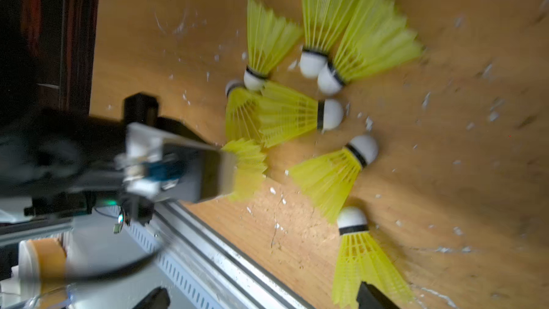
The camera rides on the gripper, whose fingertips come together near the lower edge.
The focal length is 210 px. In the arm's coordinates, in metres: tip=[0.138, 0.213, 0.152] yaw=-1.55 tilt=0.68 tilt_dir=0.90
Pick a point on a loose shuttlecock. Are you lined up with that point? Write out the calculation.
Loose shuttlecock: pixel (365, 262)
Where the gripper would land, going straight down: (330, 226)
Gap right in the image ≈ 0.036 m
Gap up in the image ≈ -0.020 m
Image right, in the arm's axes = (cos(yaw), sin(yaw)) = (cos(-1.55), sin(-1.55)) = (0.021, -1.000)
Image up, in the arm's axes = (-sin(yaw), cos(yaw)) = (1.000, 0.021)
Move = gap right × image right + gap up × image up = 0.036 × (0.021, -1.000) + (-0.020) × (1.000, 0.021) = (-0.019, -0.036) m
Target = tip + move = (0.138, 0.213) + (-0.019, -0.036) = (0.119, 0.177) m
Length of the move = √((-0.019)² + (-0.036)²) = 0.041 m
Lined up (within 0.02 m)? 0.041 ≥ 0.02, so no
